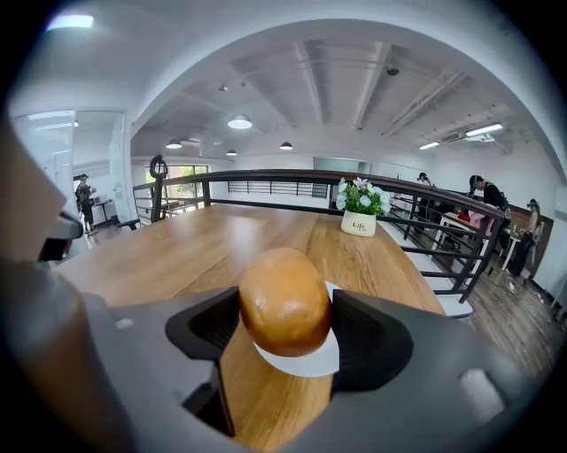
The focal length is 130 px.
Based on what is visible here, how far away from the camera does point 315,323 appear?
0.215 ft

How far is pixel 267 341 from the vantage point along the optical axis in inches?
2.49

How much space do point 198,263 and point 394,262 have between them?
1.562ft

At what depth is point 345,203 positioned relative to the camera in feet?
1.34

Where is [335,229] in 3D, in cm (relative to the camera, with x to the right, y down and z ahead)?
(18.8, 2.3, 48.0)

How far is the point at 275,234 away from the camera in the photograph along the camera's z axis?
1.421ft

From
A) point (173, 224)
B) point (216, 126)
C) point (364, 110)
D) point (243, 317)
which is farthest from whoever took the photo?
point (216, 126)

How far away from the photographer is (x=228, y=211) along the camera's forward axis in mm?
675

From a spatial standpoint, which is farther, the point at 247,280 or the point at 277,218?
the point at 277,218

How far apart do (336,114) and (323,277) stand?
20.549 feet

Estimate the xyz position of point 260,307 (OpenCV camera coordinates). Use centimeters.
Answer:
(-1.4, 4.8, 6.9)

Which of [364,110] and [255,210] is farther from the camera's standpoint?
[364,110]

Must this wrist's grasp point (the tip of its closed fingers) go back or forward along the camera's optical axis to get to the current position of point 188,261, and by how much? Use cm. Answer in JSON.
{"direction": "forward", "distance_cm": 15.9}

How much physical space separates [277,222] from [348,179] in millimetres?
457

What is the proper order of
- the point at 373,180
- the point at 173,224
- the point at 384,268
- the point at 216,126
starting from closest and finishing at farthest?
the point at 384,268 → the point at 173,224 → the point at 373,180 → the point at 216,126

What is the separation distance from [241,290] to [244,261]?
215 mm

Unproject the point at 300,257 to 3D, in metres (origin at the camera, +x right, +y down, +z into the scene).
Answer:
(0.012, 0.026, 0.099)

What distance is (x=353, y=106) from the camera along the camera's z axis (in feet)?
11.42

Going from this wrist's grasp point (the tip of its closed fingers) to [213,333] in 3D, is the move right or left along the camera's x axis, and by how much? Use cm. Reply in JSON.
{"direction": "left", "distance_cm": 3.2}

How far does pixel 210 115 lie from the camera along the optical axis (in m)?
3.84

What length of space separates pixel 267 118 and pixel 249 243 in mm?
6132

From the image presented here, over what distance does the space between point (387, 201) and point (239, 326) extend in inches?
18.94

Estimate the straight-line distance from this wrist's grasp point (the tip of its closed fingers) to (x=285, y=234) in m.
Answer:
0.33

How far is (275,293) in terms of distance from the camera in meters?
0.07

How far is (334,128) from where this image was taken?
16.017 feet

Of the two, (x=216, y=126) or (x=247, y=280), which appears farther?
(x=216, y=126)

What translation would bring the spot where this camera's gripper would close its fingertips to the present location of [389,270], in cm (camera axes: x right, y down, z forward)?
(24.7, 5.5, 14.5)
